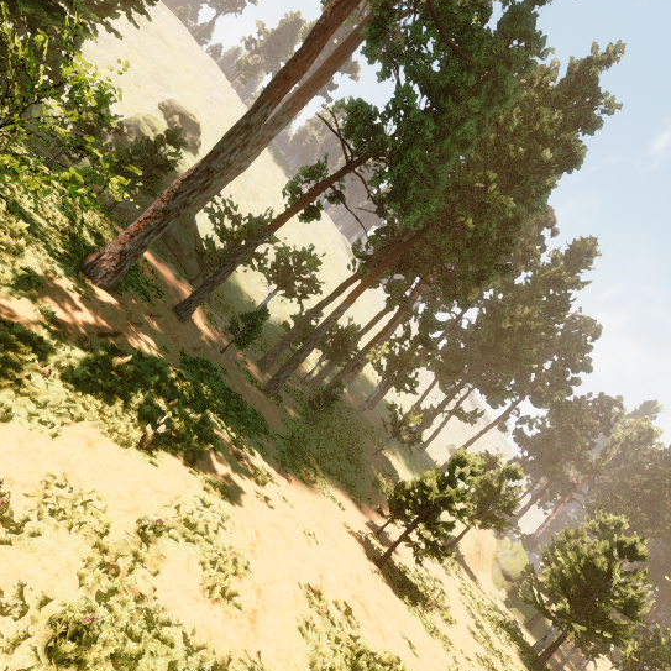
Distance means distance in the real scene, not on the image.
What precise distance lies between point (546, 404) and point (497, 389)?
1126 cm

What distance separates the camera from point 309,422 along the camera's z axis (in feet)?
87.7

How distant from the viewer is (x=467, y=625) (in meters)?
18.3

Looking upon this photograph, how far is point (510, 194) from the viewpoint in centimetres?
2485

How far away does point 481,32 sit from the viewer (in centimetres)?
2083

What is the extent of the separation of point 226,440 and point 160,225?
26.4ft

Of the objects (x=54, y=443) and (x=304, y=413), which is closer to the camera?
(x=54, y=443)

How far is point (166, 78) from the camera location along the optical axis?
5471 centimetres

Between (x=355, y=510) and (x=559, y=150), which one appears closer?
(x=355, y=510)

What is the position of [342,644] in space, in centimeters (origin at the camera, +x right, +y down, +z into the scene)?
(16, 653, 823)

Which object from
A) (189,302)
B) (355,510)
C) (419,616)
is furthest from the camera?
(355,510)

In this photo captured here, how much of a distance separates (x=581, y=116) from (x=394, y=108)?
13.9m

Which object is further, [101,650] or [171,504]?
[171,504]

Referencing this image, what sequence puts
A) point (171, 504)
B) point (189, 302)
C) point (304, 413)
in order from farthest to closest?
point (304, 413)
point (189, 302)
point (171, 504)

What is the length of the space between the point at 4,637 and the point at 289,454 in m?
16.4

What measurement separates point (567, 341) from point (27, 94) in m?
58.7

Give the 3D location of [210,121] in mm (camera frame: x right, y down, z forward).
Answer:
(-18945, -32380, 60607)

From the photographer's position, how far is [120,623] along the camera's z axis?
16.5 ft

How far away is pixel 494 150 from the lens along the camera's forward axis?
24871 mm

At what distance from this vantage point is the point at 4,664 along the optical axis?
3886 millimetres

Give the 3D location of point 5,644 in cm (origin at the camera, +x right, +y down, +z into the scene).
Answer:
(-337, 316, 398)

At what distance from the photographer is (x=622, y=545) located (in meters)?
21.3

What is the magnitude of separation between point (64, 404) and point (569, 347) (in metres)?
59.5
